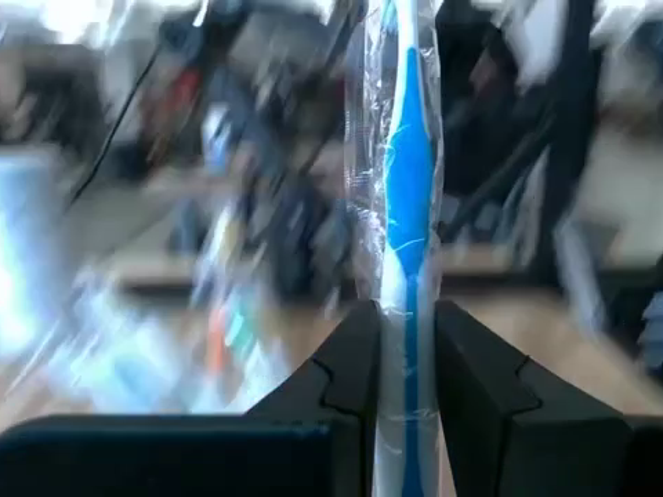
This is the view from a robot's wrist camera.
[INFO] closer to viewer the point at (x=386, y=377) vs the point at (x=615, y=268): The point at (x=386, y=377).
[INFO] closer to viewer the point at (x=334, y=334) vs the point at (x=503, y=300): The point at (x=334, y=334).
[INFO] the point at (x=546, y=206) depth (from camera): 587 millimetres.
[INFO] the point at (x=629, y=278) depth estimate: 629 millimetres.
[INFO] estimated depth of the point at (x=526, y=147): 564 millimetres.
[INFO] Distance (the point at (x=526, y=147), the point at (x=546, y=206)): 87 millimetres.
